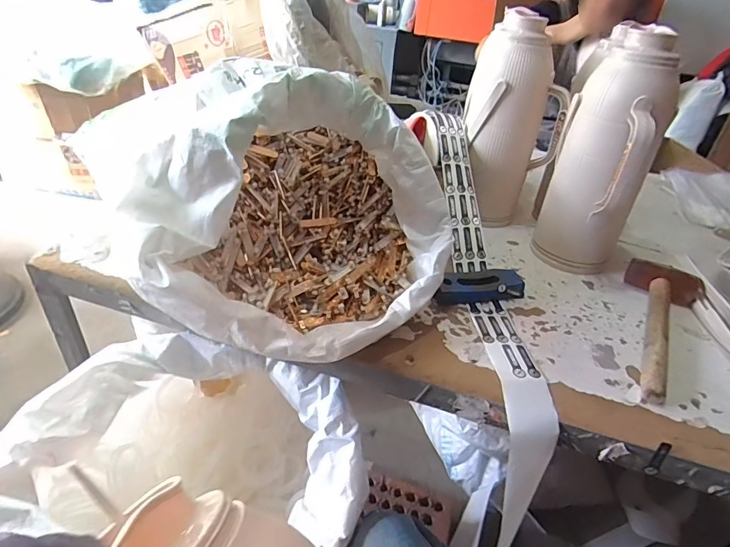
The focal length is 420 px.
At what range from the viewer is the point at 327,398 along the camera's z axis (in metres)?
0.573

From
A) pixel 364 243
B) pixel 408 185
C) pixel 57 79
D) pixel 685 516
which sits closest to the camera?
pixel 408 185

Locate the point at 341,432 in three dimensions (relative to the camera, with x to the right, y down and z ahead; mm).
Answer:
(-30, 202, 543)

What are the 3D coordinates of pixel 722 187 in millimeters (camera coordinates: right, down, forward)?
(978, -235, 1092)

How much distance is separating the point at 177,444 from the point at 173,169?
376mm

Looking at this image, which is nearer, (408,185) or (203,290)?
(203,290)

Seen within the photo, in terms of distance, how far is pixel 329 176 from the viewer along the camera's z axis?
65.6 centimetres

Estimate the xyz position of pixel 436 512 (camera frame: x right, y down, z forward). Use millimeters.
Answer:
(148, 490, 873)

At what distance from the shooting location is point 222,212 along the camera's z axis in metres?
0.462

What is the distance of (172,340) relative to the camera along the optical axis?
22.56 inches

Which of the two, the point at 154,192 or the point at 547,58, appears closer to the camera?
the point at 154,192

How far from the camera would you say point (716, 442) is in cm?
44.8

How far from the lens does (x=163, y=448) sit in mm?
582

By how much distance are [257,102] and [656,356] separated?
0.558 metres

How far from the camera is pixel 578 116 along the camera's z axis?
2.058 ft

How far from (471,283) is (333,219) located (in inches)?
9.03

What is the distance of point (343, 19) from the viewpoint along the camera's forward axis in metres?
1.912

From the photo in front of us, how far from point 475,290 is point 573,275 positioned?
0.680 feet

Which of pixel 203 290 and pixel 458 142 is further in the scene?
pixel 458 142

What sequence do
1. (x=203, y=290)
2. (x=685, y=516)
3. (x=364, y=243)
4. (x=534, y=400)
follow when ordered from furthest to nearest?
(x=685, y=516), (x=364, y=243), (x=534, y=400), (x=203, y=290)

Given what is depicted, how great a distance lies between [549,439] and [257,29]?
4.972 feet

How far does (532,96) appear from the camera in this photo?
0.700 meters

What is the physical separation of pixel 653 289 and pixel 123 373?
77.6 centimetres
